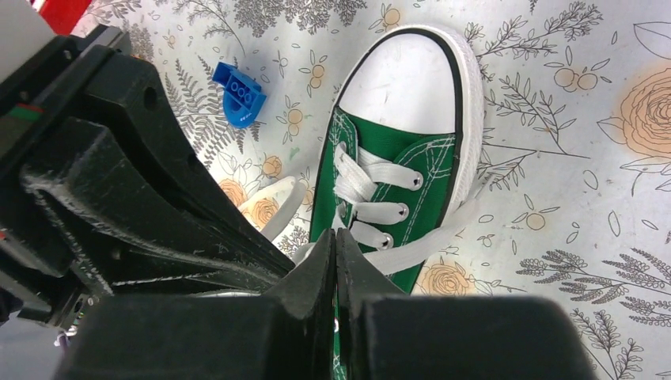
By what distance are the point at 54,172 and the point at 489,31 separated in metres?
0.206

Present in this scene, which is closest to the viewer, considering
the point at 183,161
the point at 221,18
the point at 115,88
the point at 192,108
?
the point at 115,88

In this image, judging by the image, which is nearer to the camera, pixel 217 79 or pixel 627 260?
pixel 627 260

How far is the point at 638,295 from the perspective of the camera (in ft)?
0.559

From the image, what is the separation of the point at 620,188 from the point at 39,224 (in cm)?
23.7

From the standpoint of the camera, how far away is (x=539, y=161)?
0.607 ft

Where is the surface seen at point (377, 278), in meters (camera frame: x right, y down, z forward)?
(0.010, 0.022, 0.090)

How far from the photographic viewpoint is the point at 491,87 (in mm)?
192

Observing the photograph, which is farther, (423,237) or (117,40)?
(423,237)

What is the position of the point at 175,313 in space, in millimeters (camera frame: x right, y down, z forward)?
(-16, 12, 33)

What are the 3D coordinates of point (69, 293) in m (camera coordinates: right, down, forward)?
(-0.111, 0.041, 0.139)

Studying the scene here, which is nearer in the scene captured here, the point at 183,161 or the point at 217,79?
the point at 183,161

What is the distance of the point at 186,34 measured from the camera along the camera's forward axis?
0.302 metres

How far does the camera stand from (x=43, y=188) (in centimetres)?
8.1

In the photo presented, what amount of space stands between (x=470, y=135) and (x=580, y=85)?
62 millimetres

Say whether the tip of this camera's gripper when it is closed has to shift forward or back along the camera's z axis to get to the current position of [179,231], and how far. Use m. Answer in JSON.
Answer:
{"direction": "back", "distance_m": 0.025}

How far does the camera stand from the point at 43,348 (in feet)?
1.664

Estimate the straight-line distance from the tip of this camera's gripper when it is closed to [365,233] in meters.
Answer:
0.026

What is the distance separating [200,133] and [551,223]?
0.912 feet

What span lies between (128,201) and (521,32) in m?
0.202

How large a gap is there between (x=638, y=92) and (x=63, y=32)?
1.731 feet

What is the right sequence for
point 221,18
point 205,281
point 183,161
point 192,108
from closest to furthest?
point 183,161
point 205,281
point 221,18
point 192,108

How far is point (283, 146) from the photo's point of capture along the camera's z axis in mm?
264

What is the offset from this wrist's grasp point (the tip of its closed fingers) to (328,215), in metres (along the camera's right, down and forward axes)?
(-0.005, -0.005, 0.056)

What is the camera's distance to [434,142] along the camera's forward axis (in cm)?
16.9

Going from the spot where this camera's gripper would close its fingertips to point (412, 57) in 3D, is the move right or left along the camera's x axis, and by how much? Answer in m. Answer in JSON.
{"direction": "right", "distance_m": 0.038}

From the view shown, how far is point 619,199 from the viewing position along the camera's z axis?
0.558 ft
